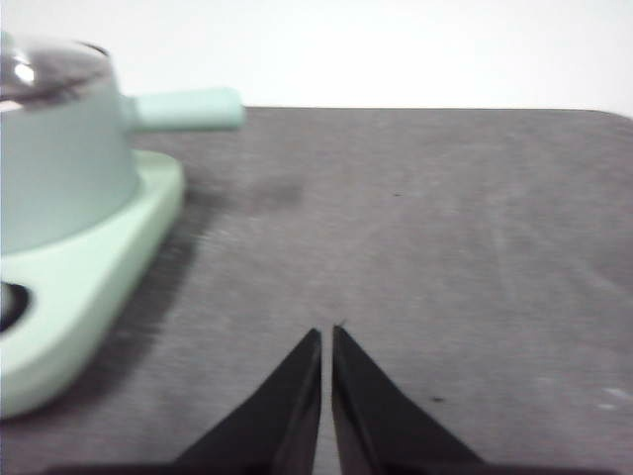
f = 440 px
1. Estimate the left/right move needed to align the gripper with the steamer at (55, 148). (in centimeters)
That's 15.5 cm to the left.
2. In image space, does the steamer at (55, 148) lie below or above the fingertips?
The steamer at (55, 148) appears above the fingertips in the camera image.
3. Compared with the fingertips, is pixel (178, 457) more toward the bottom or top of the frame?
Pixel (178, 457) is nearer the bottom of the frame than the fingertips.
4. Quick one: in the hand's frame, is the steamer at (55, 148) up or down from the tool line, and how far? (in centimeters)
Move 2.6 cm up.
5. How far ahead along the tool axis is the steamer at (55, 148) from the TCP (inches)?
Estimated 6.1 in.
